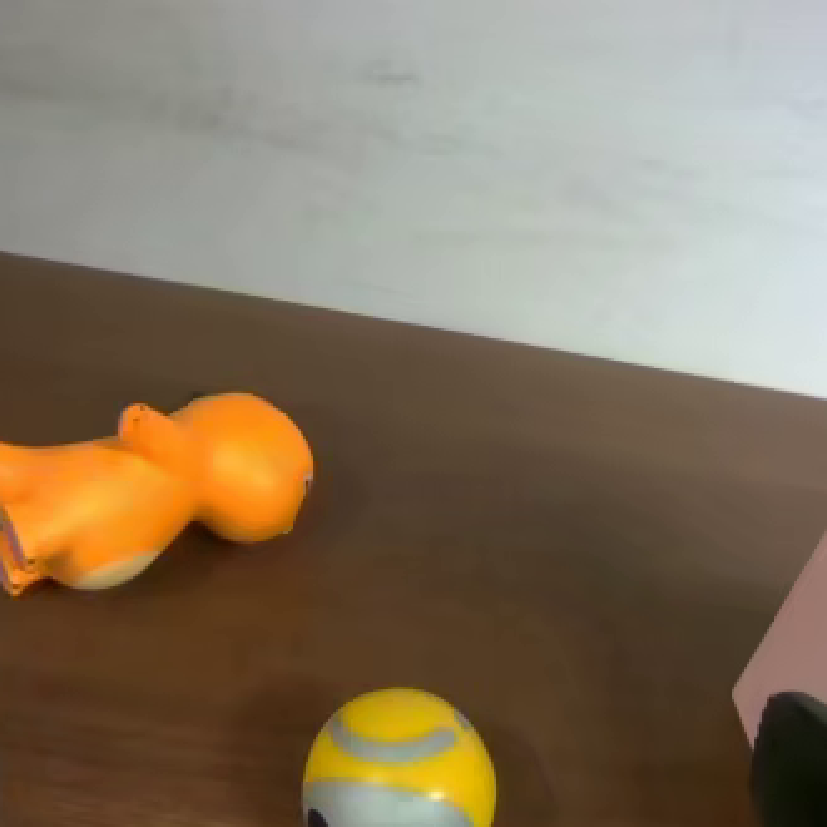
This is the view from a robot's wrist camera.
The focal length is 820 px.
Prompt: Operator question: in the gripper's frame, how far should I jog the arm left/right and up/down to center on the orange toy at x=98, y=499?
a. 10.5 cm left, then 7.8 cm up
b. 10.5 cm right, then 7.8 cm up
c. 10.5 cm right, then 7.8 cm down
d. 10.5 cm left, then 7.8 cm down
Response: d

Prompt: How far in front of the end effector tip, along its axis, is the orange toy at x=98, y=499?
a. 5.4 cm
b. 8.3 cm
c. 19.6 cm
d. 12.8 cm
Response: c

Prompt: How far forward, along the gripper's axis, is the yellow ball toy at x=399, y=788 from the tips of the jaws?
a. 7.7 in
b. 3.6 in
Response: b

